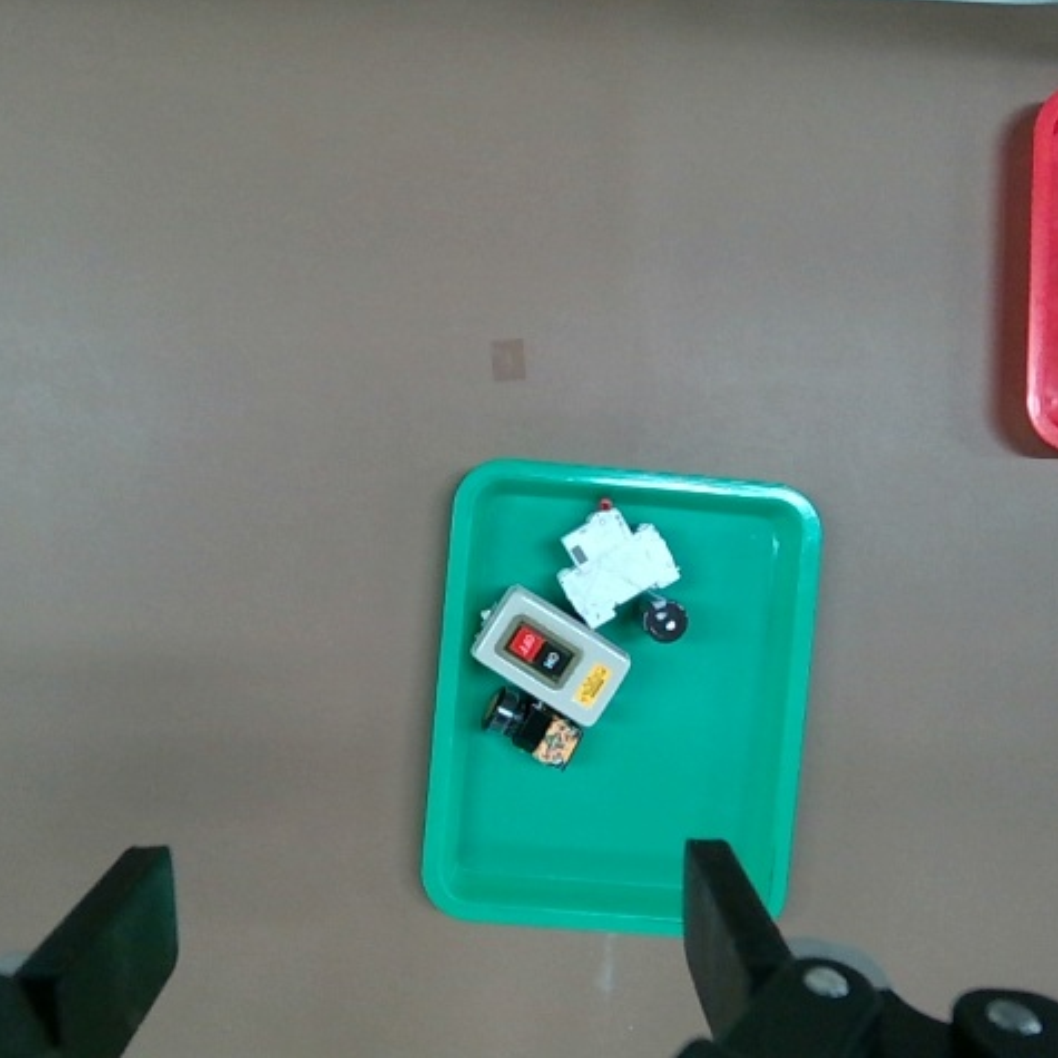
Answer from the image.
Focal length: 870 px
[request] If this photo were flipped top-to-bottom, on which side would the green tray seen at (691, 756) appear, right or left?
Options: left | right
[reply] right
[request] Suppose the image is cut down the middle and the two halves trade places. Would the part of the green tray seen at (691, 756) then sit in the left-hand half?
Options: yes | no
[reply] yes
